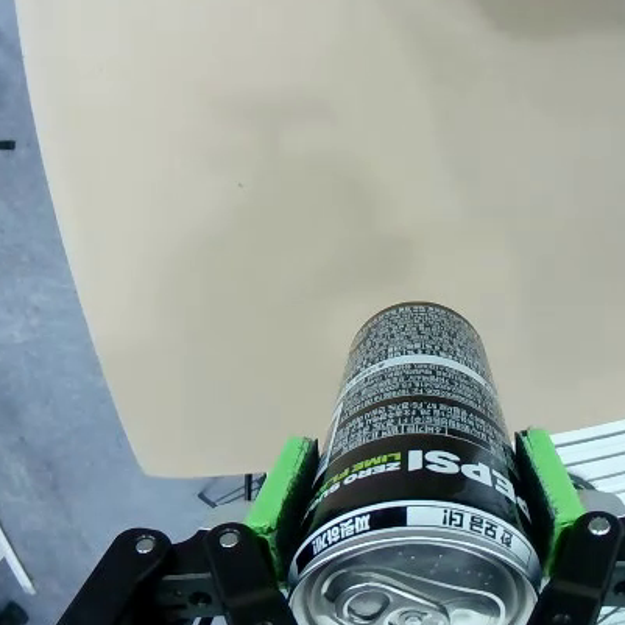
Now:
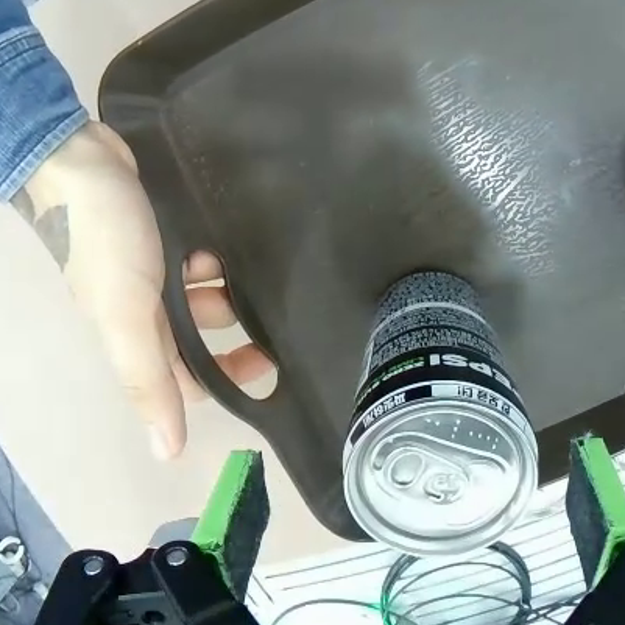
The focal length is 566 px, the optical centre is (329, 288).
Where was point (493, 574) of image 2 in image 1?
hidden
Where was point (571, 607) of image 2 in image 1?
out of view
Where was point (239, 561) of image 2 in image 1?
on the gripper
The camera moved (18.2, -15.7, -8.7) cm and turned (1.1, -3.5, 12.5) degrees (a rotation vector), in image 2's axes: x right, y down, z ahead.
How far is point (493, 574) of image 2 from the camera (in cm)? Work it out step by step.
Match in image 1: hidden, so can't triangulate
Depth by eye ≈ 68.9 cm
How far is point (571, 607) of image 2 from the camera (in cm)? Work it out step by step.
Match in image 1: out of view, so can't triangulate
Depth by eye ≈ 68.7 cm
